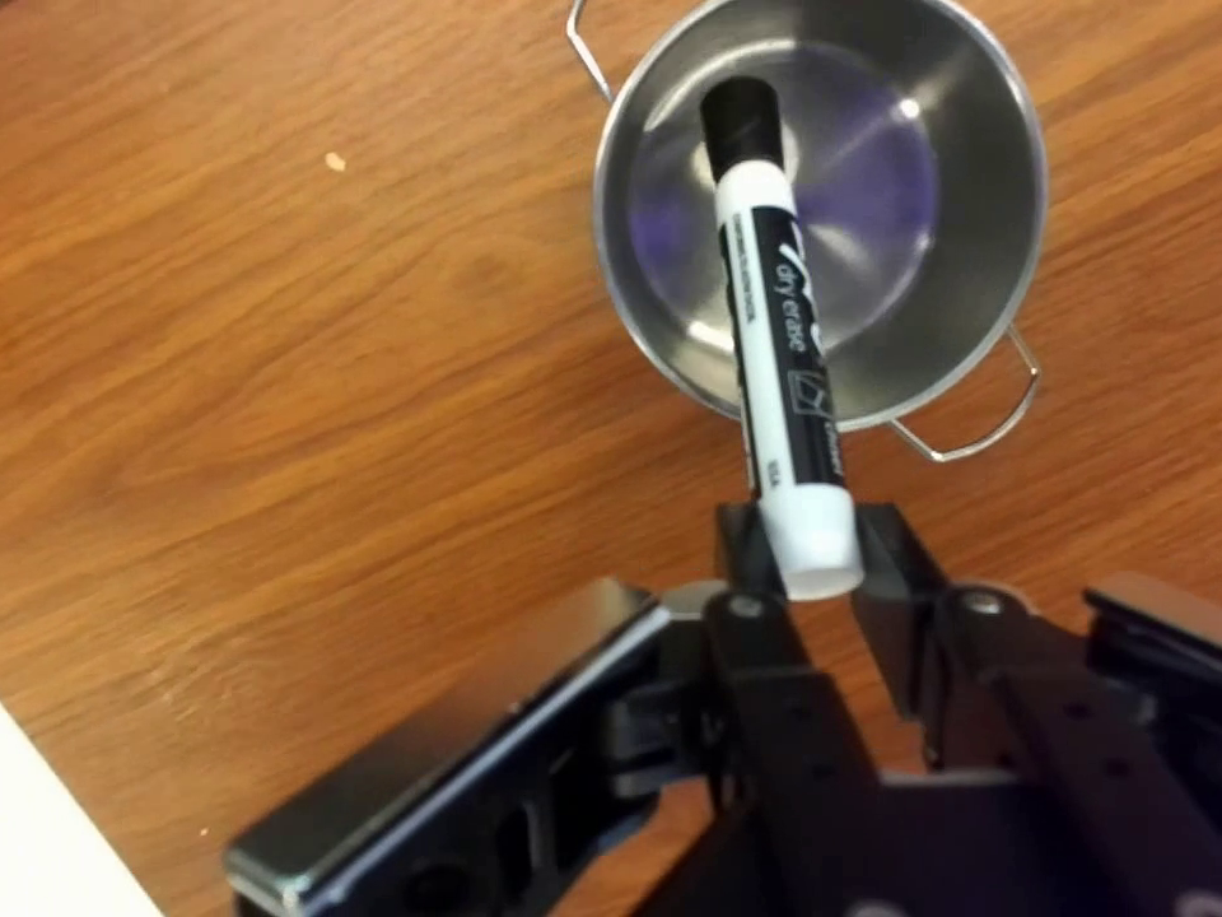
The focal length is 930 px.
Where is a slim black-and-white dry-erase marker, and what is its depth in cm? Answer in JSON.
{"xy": [780, 344], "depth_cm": 17.2}
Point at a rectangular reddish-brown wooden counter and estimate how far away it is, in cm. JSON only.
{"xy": [354, 383], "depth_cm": 27.9}
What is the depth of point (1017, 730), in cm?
9.4
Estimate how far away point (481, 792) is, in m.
0.091
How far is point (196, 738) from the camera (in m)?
0.313
